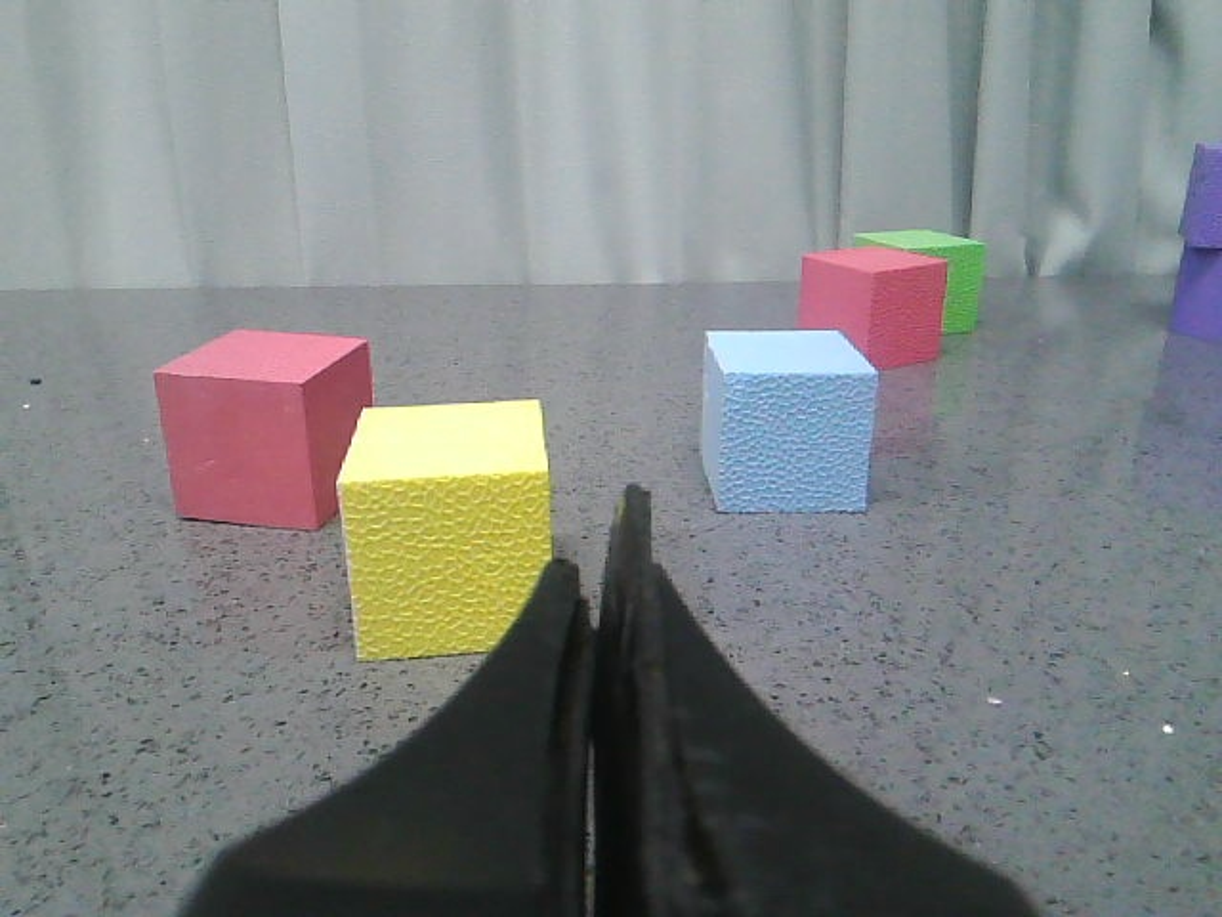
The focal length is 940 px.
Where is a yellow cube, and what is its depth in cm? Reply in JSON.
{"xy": [449, 526], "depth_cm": 27.1}
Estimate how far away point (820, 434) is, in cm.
36.6
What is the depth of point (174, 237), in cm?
75.0
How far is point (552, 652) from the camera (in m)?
0.091
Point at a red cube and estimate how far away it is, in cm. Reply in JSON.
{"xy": [260, 423], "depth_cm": 35.0}
